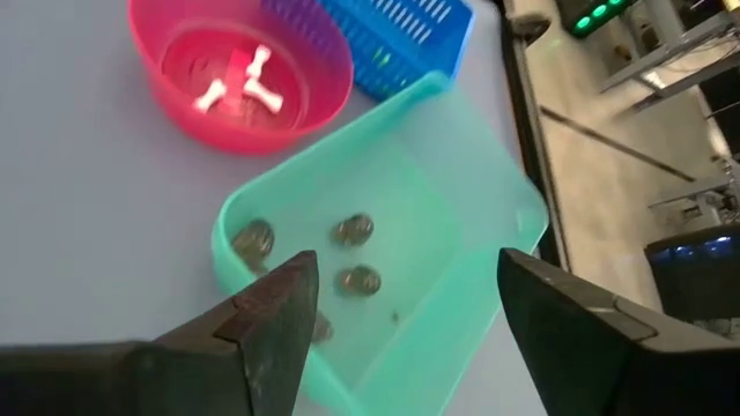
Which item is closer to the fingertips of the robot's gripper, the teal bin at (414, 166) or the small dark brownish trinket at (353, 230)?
The small dark brownish trinket

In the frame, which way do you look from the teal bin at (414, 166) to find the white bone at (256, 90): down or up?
Up

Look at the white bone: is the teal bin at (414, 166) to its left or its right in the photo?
Right

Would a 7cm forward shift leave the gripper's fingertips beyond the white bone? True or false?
False

